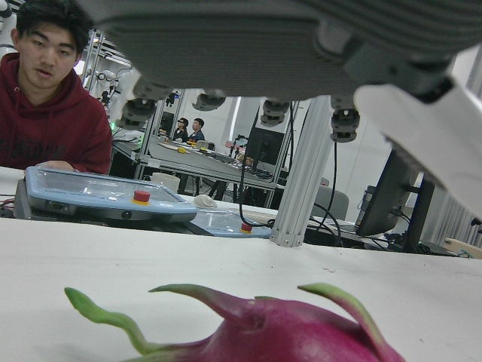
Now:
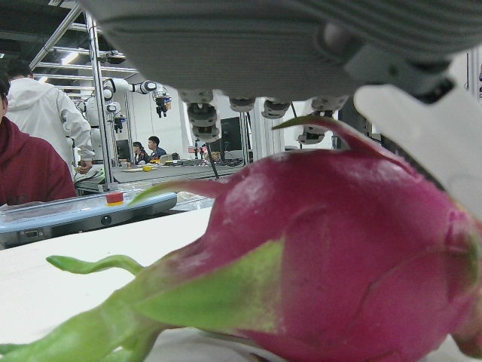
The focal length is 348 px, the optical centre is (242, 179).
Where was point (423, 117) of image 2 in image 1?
moved
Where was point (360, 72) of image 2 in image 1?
on the gripper
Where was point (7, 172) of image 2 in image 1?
[57, 120]
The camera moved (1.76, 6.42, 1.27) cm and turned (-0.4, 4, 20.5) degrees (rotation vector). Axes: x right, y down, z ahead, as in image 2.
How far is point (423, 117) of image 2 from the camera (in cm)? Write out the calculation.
Same point in image 1: it moved, so can't triangulate
Depth by eye ≈ 8.6 cm
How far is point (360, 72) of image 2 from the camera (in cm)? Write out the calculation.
Same point in image 1: it moves with the camera, so can't triangulate
Depth by eye ≈ 8.2 cm
